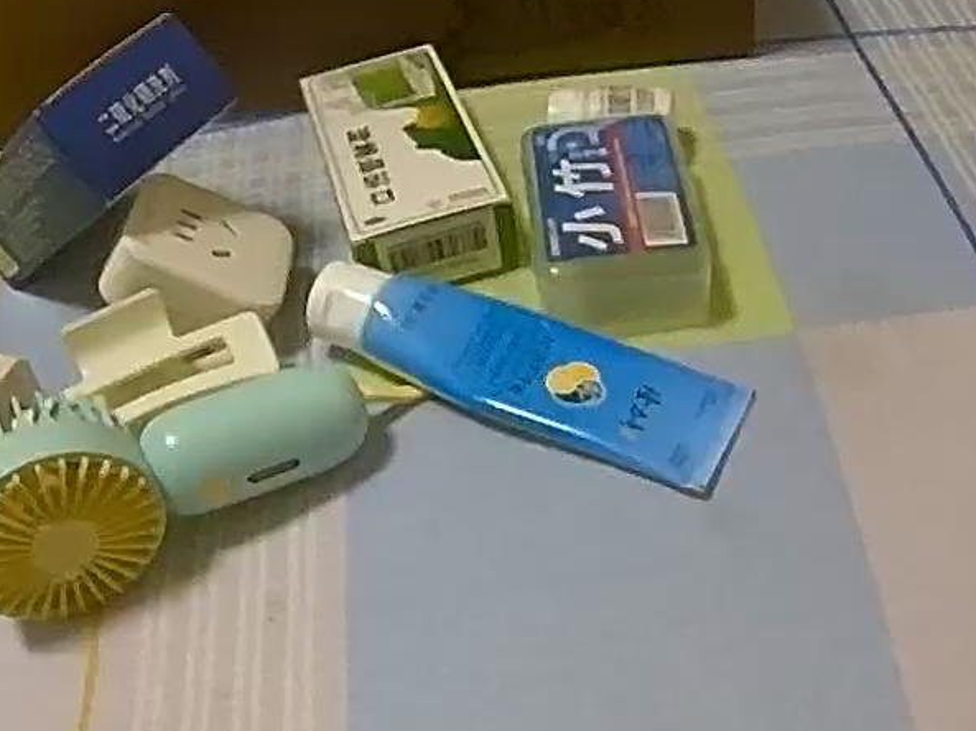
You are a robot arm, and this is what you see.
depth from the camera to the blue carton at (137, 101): 37.6 cm
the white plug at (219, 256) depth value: 39.5 cm
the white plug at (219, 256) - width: 5.6 cm
